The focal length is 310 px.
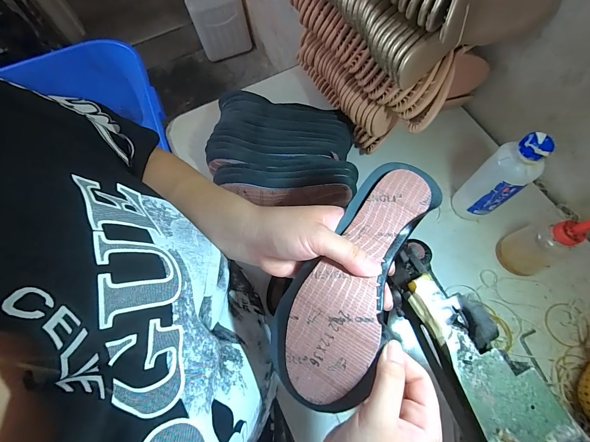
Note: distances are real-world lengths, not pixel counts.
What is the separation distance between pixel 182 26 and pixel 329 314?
191.0 centimetres

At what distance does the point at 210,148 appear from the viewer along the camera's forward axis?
50.6 centimetres

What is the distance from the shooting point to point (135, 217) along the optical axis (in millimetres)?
230

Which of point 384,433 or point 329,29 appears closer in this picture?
point 384,433

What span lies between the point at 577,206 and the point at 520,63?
0.759ft

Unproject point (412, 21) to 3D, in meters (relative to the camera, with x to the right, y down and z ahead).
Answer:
(0.125, -0.211, 0.316)

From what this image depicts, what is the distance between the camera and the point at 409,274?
0.306 metres

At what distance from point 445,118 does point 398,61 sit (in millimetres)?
285

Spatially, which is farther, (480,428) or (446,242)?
(446,242)

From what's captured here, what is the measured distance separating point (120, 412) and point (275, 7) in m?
1.453

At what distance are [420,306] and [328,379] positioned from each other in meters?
0.106

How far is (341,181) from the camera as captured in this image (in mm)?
468

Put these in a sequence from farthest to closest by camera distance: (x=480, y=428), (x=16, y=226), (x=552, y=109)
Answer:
1. (x=552, y=109)
2. (x=480, y=428)
3. (x=16, y=226)

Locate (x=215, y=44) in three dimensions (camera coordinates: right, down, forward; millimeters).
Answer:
(-420, -940, 1620)

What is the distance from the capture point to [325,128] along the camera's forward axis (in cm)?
49.7

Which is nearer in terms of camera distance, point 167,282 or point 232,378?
point 167,282

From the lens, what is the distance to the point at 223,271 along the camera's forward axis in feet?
1.012

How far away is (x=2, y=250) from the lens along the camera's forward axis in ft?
0.522

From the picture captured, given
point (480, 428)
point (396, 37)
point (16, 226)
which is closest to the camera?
point (16, 226)

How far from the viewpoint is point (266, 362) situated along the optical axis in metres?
0.361

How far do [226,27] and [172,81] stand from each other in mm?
438

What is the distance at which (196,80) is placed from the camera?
174.6 cm

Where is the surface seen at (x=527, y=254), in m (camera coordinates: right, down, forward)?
(0.334, 0.048, 0.433)
